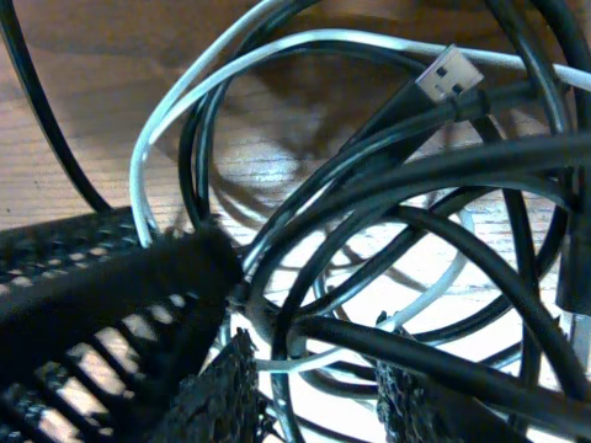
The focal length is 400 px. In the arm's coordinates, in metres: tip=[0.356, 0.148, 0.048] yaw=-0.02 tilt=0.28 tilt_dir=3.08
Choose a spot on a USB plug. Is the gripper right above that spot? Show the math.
USB plug: pixel (450, 74)
Where the gripper would land: (330, 299)
Error right in the picture ~ 0.026 m
Error up in the picture ~ 0.064 m
Picture right, in the arm's axes = (cos(yaw), sin(yaw)) = (cos(-0.02), sin(-0.02)) = (1.000, -0.020)
Picture up, in the arm's axes = (-sin(yaw), cos(yaw)) = (0.020, 1.000)
Move = error right * picture right + error up * picture up = 0.026 * (1.000, -0.020) + 0.064 * (0.020, 1.000) = (0.027, 0.063) m
Goal = tip + move = (0.356, 0.148) + (0.027, 0.063) = (0.383, 0.211) m
Distance to move = sqrt(0.027**2 + 0.063**2) = 0.069 m
Lined up (within 0.02 m)? 0.069 >= 0.02, so no
